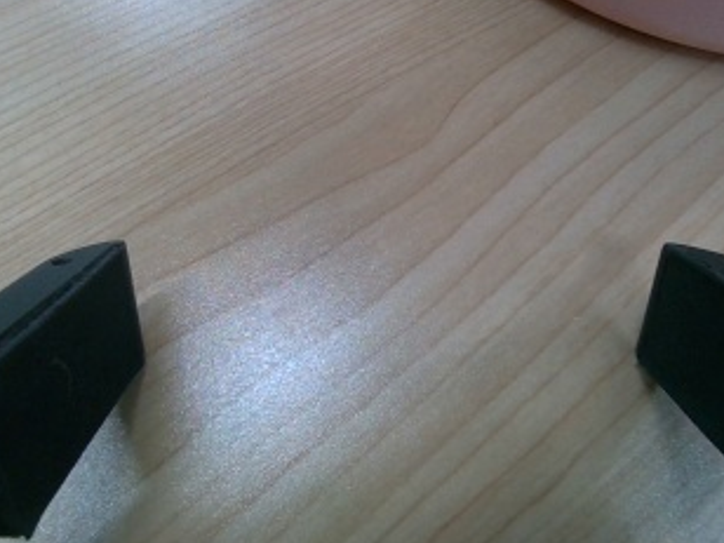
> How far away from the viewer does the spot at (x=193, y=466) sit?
The spot at (x=193, y=466) sits 0.091 m from the camera.
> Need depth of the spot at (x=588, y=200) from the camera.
The estimated depth of the spot at (x=588, y=200) from the camera is 0.114 m.
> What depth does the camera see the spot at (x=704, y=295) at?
The spot at (x=704, y=295) lies at roughly 0.074 m from the camera.
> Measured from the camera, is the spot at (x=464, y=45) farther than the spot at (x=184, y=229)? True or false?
True.
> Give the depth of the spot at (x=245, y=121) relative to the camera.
The spot at (x=245, y=121) is at a depth of 0.119 m.
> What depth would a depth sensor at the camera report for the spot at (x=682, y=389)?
The spot at (x=682, y=389) has a depth from the camera of 0.079 m.
